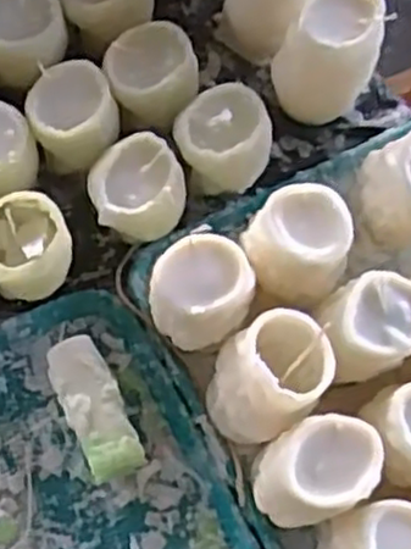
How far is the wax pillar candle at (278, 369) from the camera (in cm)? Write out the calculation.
Edges: (212, 421), (325, 334)
Actual span ~ 10.0 cm
Span in the image = sqrt((325 - 212)**2 + (421 - 334)**2) = 143 px
Focal length ~ 850 px
Depth = focal length * actual span / span in the image = 850 * 10.0 / 143 = 59.4 cm
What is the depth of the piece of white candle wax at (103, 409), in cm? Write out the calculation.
Edges: (66, 338), (122, 477)
Actual span ~ 11.1 cm
Span in the image = sqrt((122 - 66)**2 + (477 - 338)**2) = 150 px
Depth = focal length * actual span / span in the image = 850 * 11.1 / 150 = 62.9 cm
